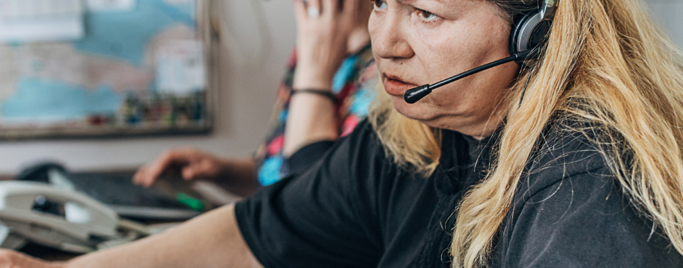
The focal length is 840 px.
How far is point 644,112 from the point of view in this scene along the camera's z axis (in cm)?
73

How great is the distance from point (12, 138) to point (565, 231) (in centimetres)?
168

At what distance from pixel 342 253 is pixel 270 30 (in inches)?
50.7

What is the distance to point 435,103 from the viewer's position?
82 centimetres

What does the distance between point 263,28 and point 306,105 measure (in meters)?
0.65

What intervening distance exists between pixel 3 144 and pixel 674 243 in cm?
174

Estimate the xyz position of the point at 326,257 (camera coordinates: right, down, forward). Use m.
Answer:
(-0.02, 0.15, 1.03)

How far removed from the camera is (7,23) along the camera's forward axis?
1.97 meters

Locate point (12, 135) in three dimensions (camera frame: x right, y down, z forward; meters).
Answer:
(-0.82, 0.01, 2.03)

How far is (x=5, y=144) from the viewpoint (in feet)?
6.68

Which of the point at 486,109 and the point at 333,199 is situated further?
the point at 333,199

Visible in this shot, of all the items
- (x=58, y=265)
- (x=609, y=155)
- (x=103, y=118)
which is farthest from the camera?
(x=103, y=118)

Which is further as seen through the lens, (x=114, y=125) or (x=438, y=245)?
(x=114, y=125)

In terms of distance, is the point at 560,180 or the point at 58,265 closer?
the point at 560,180

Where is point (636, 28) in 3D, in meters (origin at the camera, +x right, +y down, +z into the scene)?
(0.27, -0.10, 0.80)

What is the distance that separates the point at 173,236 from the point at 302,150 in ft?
1.72

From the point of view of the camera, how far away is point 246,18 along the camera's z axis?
2.19 meters

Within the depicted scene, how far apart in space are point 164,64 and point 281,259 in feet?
3.96

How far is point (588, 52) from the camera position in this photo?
2.55 feet

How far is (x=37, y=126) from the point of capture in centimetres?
205

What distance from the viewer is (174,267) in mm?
1012

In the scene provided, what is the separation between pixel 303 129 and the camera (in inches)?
62.9

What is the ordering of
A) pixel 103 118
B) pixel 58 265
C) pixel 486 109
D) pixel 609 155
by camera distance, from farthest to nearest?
1. pixel 103 118
2. pixel 58 265
3. pixel 486 109
4. pixel 609 155
